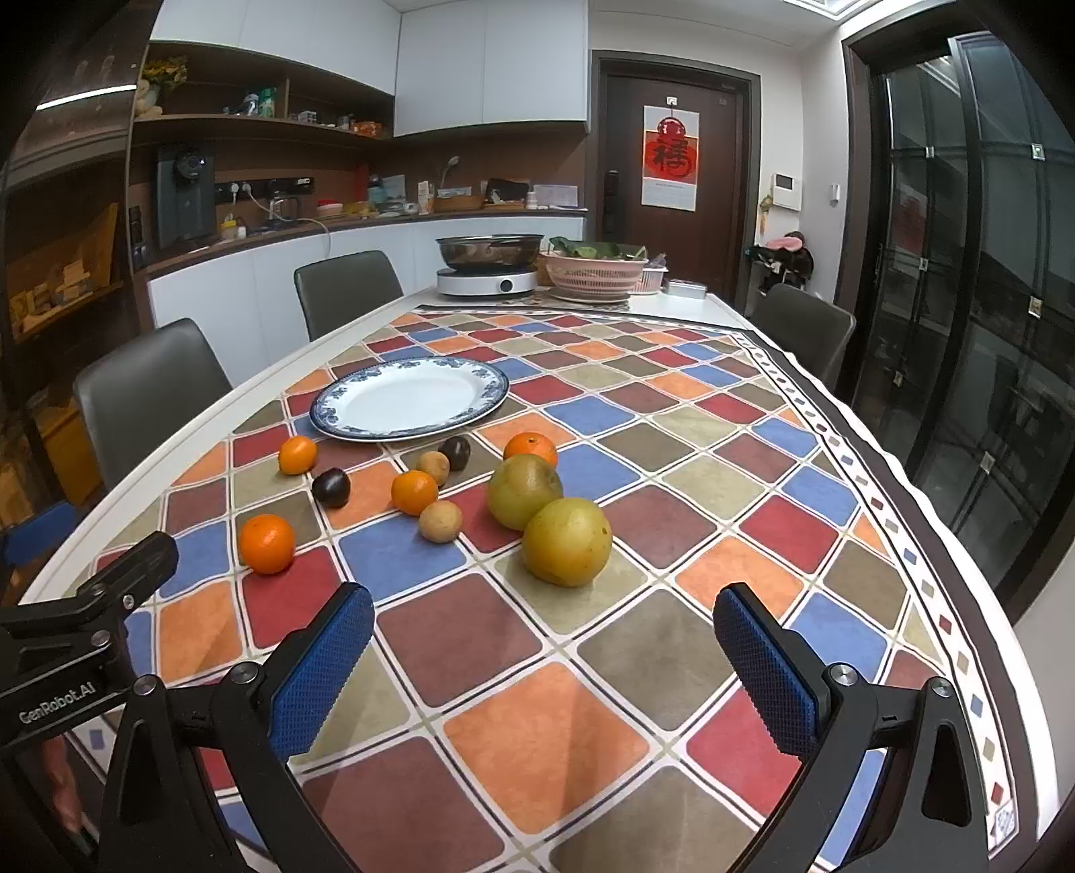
Query: Does the width of the yellow-green fruit located at x=569, y=538 exceed 26 millimeters?
Result: yes
Query: How far is the orange located at x=267, y=538 from me, looking through this camera?
Result: 208 millimeters
Query: How far from the orange located at x=267, y=538 is the plate located at x=404, y=398?
Result: 255 millimeters
